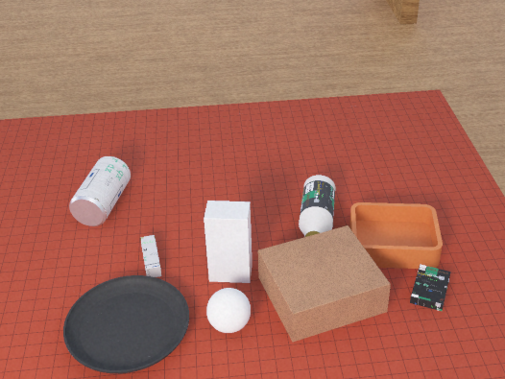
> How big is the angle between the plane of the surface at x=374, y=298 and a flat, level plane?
about 90 degrees
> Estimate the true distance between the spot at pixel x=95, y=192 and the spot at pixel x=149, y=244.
about 5.3 in
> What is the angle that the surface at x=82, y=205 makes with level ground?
about 90 degrees
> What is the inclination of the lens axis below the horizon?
about 38 degrees
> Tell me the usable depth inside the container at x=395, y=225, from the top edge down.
about 1.3 in
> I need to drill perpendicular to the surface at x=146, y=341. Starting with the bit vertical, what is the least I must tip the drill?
about 0 degrees
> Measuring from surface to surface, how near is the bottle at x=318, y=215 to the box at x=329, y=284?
about 0.2 in
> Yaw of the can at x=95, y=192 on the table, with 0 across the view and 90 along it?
about 77 degrees
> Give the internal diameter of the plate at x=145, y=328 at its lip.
about 6.8 in
